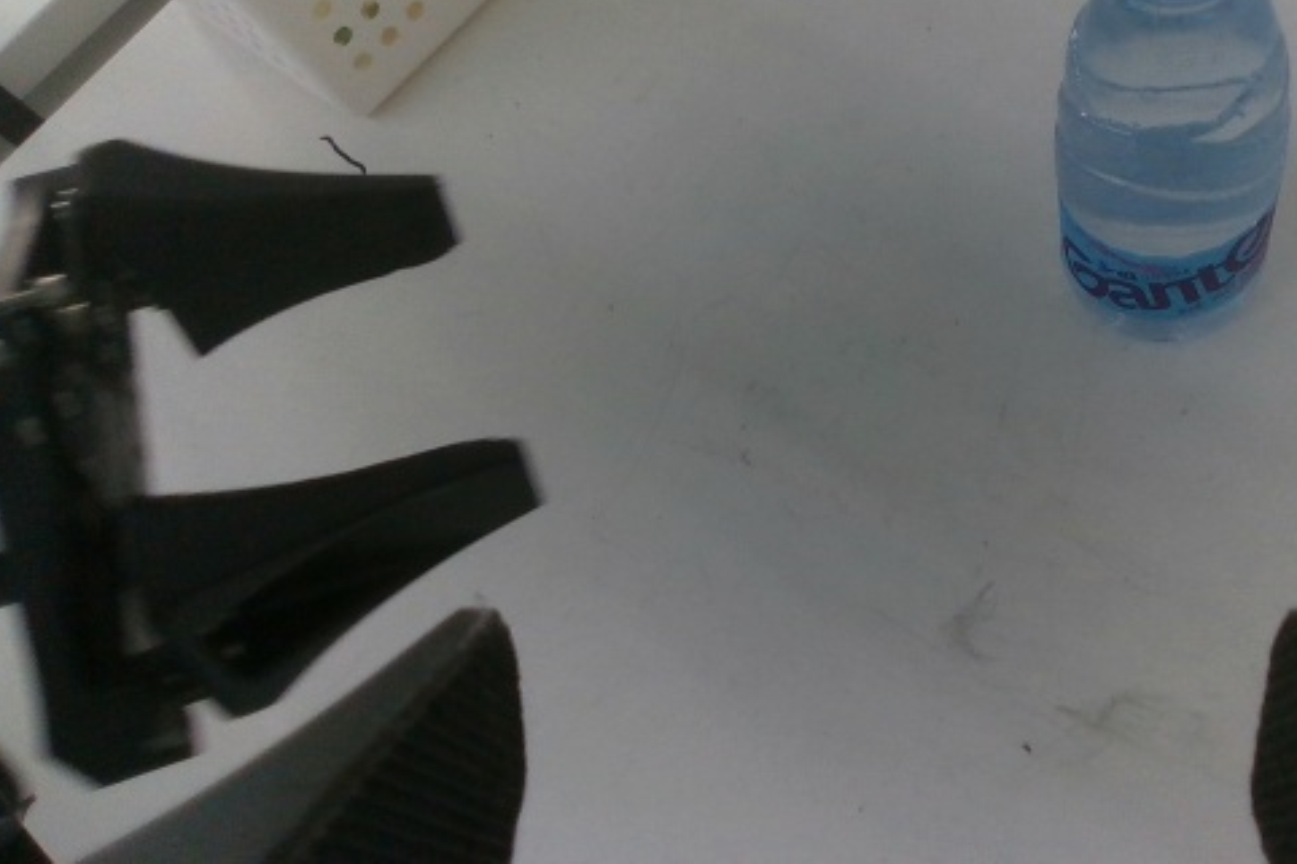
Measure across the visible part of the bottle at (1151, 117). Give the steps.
Real span: about 5.8 cm
Endpoints: (1058, 117), (1287, 117)
Apparent span = 1287 - 1058 = 229 px
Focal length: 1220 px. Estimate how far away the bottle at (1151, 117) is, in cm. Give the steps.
Depth = focal length * real span / apparent span = 1220 * 5.8 / 229 = 30.9 cm
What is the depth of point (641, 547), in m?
0.410
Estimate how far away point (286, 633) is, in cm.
23.7
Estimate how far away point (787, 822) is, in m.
0.364
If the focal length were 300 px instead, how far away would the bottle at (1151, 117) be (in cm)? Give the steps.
Depth = focal length * real span / apparent span = 300 * 5.8 / 229 = 7.6 cm
